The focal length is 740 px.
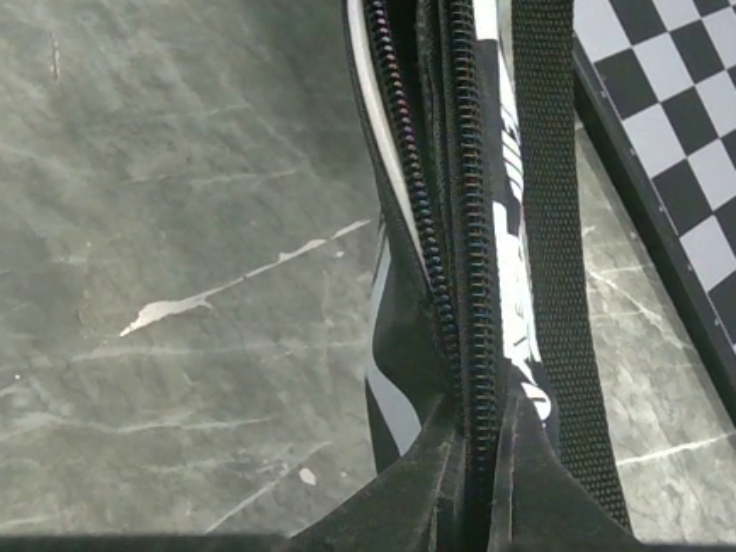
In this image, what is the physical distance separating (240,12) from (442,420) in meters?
0.271

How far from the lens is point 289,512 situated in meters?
0.305

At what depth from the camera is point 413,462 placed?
103 millimetres

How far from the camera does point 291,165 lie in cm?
33.9

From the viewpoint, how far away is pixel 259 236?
326 mm

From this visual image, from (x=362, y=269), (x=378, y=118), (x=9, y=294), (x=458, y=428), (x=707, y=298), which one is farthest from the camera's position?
(x=707, y=298)

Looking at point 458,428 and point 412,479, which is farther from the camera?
point 458,428

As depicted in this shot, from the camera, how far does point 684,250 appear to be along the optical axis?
39.3 centimetres

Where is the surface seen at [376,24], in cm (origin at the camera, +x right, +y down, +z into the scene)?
(0.2, -4.5, 13.8)

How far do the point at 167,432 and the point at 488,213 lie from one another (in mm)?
207

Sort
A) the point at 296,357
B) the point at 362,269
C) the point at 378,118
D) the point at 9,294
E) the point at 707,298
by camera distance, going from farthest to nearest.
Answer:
the point at 707,298 > the point at 362,269 > the point at 296,357 > the point at 9,294 > the point at 378,118

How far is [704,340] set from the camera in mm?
394

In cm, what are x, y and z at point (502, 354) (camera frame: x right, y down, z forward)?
(2.3, 1.3, 12.4)

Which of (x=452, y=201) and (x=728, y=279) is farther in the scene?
(x=728, y=279)

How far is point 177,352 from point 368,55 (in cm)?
19.2

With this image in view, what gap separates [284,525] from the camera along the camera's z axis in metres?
0.303

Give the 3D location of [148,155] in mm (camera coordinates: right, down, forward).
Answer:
(-84, -47, 317)

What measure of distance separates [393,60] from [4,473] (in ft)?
0.705

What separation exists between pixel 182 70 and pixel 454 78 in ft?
0.740

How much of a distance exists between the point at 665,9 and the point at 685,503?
29.3 cm

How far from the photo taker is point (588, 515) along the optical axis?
80 mm

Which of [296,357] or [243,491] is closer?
[243,491]

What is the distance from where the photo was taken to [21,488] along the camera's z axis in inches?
10.84
